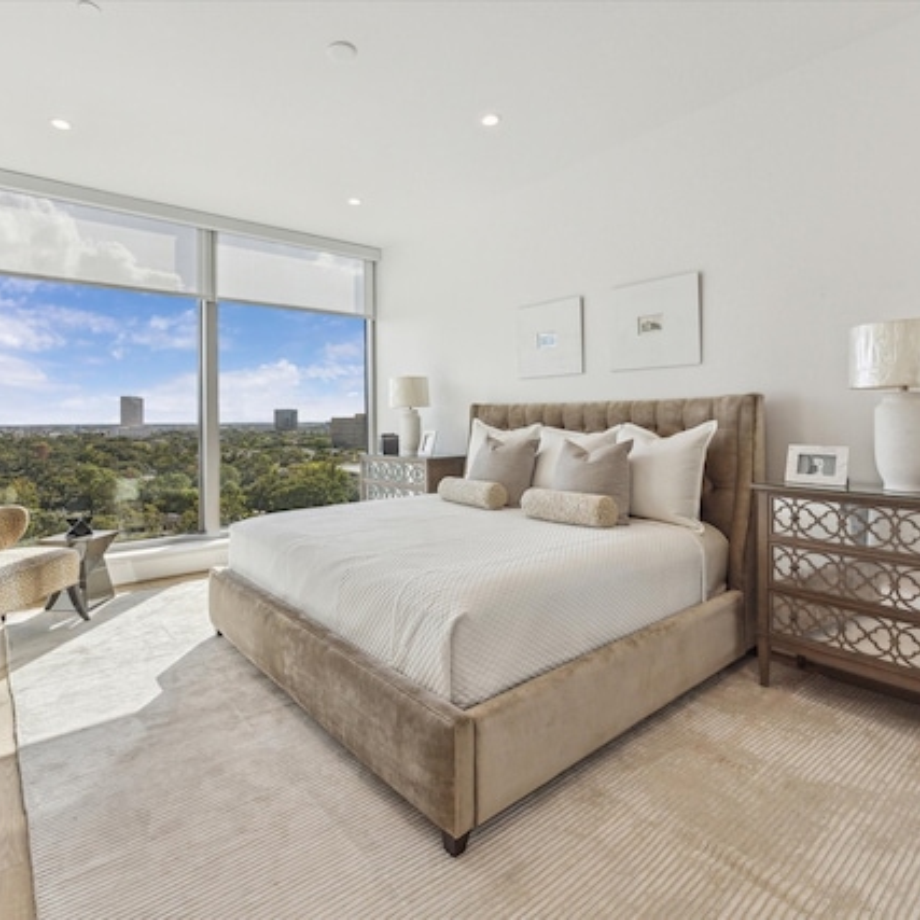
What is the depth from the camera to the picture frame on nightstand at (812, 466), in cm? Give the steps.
Edges: (785, 463), (848, 466)
Physical size across the view: about 28.7 cm
Size in pixels = sqrt((848 - 785)^2 + (466 - 463)^2) = 63 px
Focal length: about 560 px
Distance from the camera = focal length * physical size / size in pixels = 560 * 28.7 / 63 = 255.1 cm
